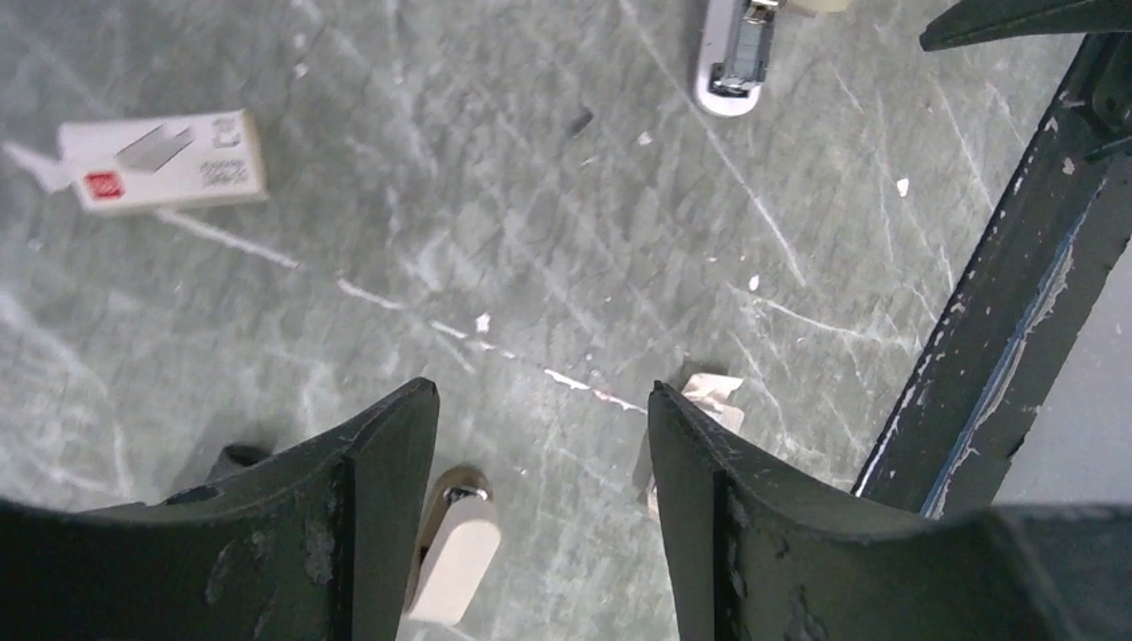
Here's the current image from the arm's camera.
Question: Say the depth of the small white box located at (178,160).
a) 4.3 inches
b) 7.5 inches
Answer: b

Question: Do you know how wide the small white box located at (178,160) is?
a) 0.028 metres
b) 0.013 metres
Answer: a

